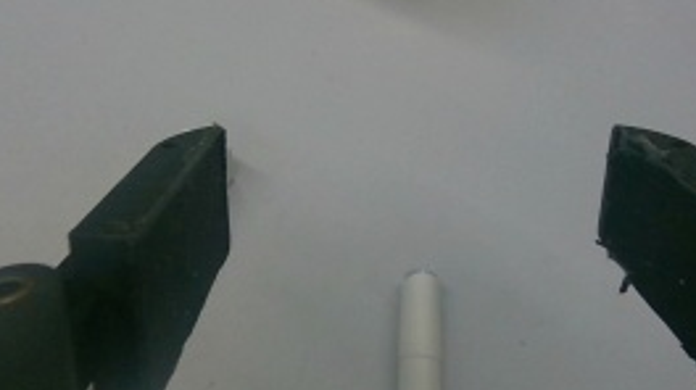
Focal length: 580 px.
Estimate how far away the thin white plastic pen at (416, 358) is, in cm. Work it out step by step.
Actual span: about 1.2 cm
Edges: (399, 358), (441, 358)
Span in the image = 441 - 399 = 42 px
Depth = focal length * actual span / span in the image = 580 * 1.2 / 42 = 16.6 cm
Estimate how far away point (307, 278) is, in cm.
19.0
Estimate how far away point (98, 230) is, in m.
0.07
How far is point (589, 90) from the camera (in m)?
0.25
